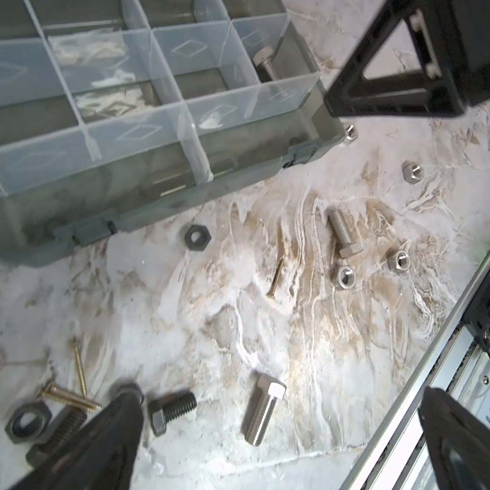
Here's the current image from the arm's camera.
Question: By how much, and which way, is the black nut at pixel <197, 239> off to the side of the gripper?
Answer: left by 7.6 cm

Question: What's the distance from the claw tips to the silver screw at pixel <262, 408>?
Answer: 17.7 cm

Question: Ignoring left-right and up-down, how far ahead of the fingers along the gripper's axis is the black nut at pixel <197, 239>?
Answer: 18.5 cm

